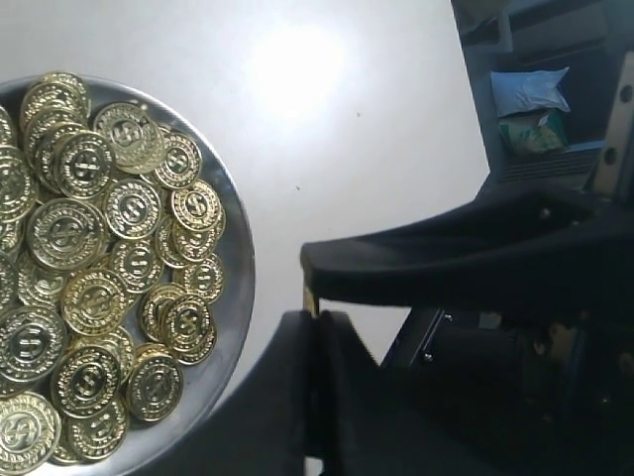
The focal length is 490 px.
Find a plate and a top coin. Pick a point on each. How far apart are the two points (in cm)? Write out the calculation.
Plate: pixel (144, 445), depth ≈ 26.3 cm
Top coin: pixel (126, 126), depth ≈ 26.5 cm
Difference in the image plane ≈ 17.1 cm
Depth difference = 26.5 − 26.3 = 0.2 cm
Total distance = √(difference in the image plane² + depth difference²) = √(17.1² + 0.2²) = 17.1 cm
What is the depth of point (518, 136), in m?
3.146
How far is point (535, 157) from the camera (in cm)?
309.0
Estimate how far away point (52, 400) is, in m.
0.227
